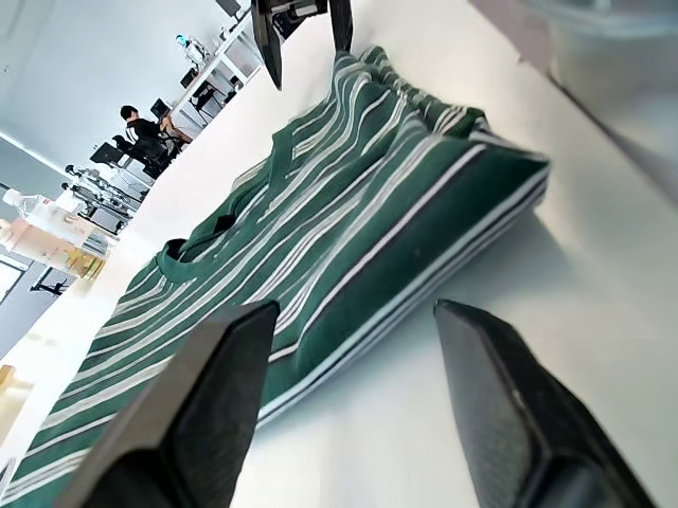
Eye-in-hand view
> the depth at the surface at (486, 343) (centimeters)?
6.7 cm
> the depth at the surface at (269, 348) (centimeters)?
9.5 cm
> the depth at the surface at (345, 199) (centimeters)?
19.0 cm
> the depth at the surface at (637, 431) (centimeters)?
7.6 cm
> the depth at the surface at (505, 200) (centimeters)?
10.2 cm
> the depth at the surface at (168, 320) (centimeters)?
26.8 cm
